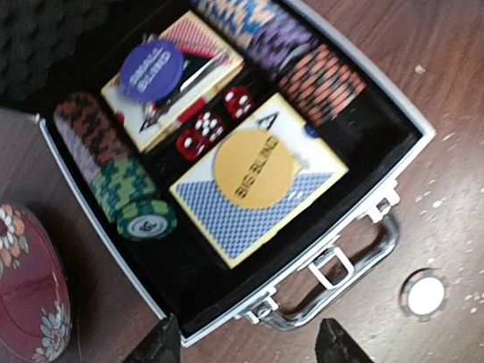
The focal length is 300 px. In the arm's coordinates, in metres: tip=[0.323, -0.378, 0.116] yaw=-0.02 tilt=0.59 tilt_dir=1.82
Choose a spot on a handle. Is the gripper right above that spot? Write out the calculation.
Handle: pixel (285, 321)
Spot straight below the gripper: (268, 290)
Gap right in the image ≈ 0.010 m
Gap up in the image ≈ -0.026 m
Image right, in the arm's axes = (cos(yaw), sin(yaw)) = (cos(-0.02), sin(-0.02)) = (1.000, -0.020)
Image up, in the arm's axes = (-sin(yaw), cos(yaw)) = (0.020, 1.000)
Move = gap right × image right + gap up × image up = 0.010 × (1.000, -0.020) + (-0.026) × (0.020, 1.000) = (0.009, -0.026) m
New position = tip + move = (0.323, -0.378) + (0.009, -0.026) = (0.332, -0.404) m
Distance to move = √(0.009² + (-0.026)²) = 0.028 m
Lined up (within 0.02 m)? 0.028 ≥ 0.02, so no
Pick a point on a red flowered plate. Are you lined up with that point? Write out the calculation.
Red flowered plate: pixel (19, 274)
Spot straight below the gripper: (268, 290)
Gap right in the image ≈ -0.239 m
Gap up in the image ≈ -0.023 m, ignoring height (the point only appears above the landing spot because of the viewpoint)
Image right, in the arm's axes = (cos(yaw), sin(yaw)) = (cos(-0.02), sin(-0.02)) = (1.000, -0.020)
Image up, in the arm's axes = (-sin(yaw), cos(yaw)) = (0.020, 1.000)
Move = gap right × image right + gap up × image up = -0.239 × (1.000, -0.020) + (-0.023) × (0.020, 1.000) = (-0.239, -0.018) m
New position = tip + move = (0.323, -0.378) + (-0.239, -0.018) = (0.084, -0.396) m
Distance to move = √((-0.239)² + (-0.018)²) = 0.240 m
Lined up (within 0.02 m)? 0.240 ≥ 0.02, so no
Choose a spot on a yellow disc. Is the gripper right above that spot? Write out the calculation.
Yellow disc: pixel (253, 168)
Spot straight below the gripper: (268, 290)
Gap right in the image ≈ -0.009 m
Gap up in the image ≈ 0.070 m
Image right, in the arm's axes = (cos(yaw), sin(yaw)) = (cos(-0.02), sin(-0.02)) = (1.000, -0.020)
Image up, in the arm's axes = (-sin(yaw), cos(yaw)) = (0.020, 1.000)
Move = gap right × image right + gap up × image up = -0.009 × (1.000, -0.020) + 0.070 × (0.020, 1.000) = (-0.008, 0.070) m
New position = tip + move = (0.323, -0.378) + (-0.008, 0.070) = (0.315, -0.308) m
Distance to move = √((-0.008)² + 0.070²) = 0.070 m
Lined up (within 0.02 m)? 0.070 ≥ 0.02, so no
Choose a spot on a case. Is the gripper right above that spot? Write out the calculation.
Case: pixel (180, 277)
Spot straight below the gripper: (268, 290)
Gap right in the image ≈ -0.062 m
Gap up in the image ≈ 0.000 m
Image right, in the arm's axes = (cos(yaw), sin(yaw)) = (cos(-0.02), sin(-0.02)) = (1.000, -0.020)
Image up, in the arm's axes = (-sin(yaw), cos(yaw)) = (0.020, 1.000)
Move = gap right × image right + gap up × image up = -0.062 × (1.000, -0.020) + 0.000 × (0.020, 1.000) = (-0.062, 0.001) m
New position = tip + move = (0.323, -0.378) + (-0.062, 0.001) = (0.261, -0.377) m
Distance to move = √((-0.062)² + 0.001²) = 0.062 m
Lined up (within 0.02 m)? 0.062 ≥ 0.02, so no
